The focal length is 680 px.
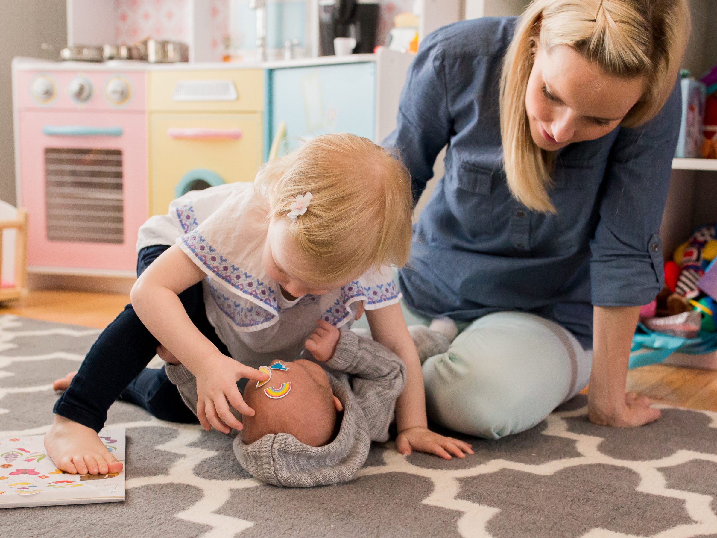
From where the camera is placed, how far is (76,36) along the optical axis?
102 inches

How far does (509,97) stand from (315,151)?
32cm

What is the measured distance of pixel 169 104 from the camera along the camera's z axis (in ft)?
7.18

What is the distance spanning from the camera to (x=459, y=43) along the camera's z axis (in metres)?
1.05

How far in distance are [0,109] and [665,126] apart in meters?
2.46

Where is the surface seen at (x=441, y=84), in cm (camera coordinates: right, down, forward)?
(13, -29, 107)

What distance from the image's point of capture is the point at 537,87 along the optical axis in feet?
2.84

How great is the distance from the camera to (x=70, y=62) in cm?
237

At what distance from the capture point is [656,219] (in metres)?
1.03

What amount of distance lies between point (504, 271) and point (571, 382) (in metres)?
0.21

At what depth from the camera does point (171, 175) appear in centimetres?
219

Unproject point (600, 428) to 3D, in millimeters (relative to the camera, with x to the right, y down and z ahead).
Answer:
(375, 248, 1059)

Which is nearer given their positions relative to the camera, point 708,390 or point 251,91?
point 708,390

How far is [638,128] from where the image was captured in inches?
38.7

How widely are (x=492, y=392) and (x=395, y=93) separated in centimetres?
110

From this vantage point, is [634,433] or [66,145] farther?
[66,145]

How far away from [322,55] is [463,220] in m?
1.33

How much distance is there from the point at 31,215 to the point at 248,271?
1.75m

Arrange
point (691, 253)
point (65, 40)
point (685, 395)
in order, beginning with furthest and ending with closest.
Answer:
1. point (65, 40)
2. point (691, 253)
3. point (685, 395)

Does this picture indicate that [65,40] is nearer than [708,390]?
No

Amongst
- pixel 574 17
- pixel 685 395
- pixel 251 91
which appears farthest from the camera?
pixel 251 91

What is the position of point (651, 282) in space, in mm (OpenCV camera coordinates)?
(434, 20, 1012)

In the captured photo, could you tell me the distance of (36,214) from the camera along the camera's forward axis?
2.32 metres
